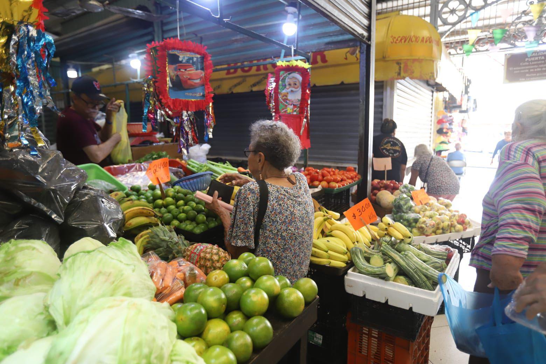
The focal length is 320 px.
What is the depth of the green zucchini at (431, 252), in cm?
282.2
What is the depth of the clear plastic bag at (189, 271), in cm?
164.6
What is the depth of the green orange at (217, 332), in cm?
110.7
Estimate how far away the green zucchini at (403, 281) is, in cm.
241.0
